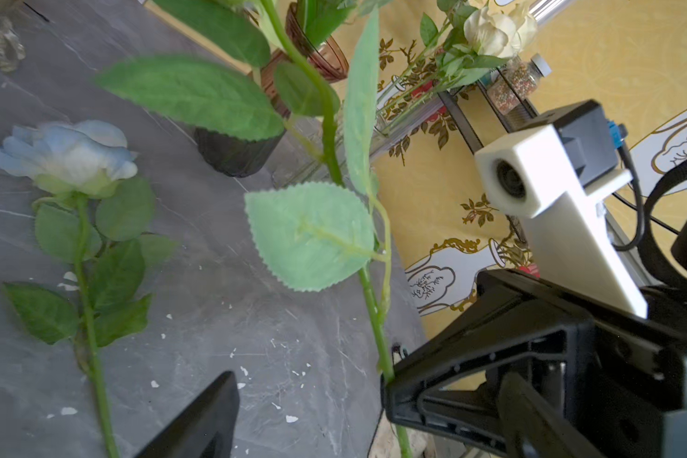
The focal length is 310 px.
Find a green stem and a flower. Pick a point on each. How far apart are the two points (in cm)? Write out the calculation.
Green stem: at (82, 197), depth ≈ 27.5 cm
Flower: at (79, 157), depth ≈ 25.5 cm
Difference in the image plane ≈ 3.4 cm
Depth difference = 27.5 − 25.5 = 2.0 cm
Straight-line distance = √(difference in the image plane² + depth difference²) = √(3.4² + 2.0²) = 3.9 cm
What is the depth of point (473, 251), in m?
0.735
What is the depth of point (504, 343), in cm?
13.0
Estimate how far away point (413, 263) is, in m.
0.818
